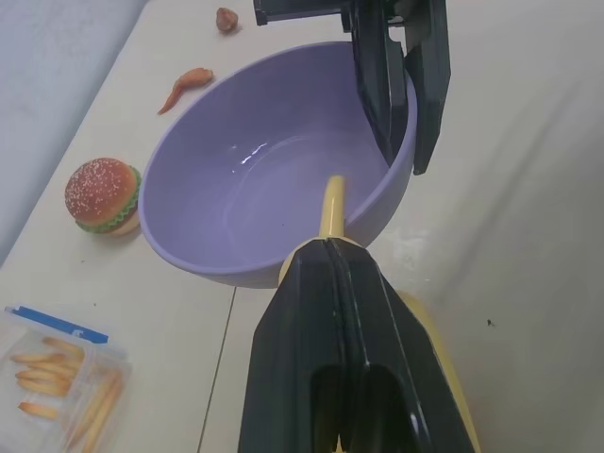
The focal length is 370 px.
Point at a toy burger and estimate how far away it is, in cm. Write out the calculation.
Location: (102, 197)
Edge pixels: (100, 233), (103, 158)
Size in pixels = sqrt((103 - 100)**2 + (233 - 158)**2) = 75 px
Physical size ~ 7.8 cm
Depth = focal length * physical size / size in pixels = 370 * 7.8 / 75 = 38.5 cm
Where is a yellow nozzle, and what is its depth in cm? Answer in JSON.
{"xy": [331, 202], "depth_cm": 11.5}
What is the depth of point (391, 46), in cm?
14.0
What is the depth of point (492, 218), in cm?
28.2
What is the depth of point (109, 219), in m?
0.364
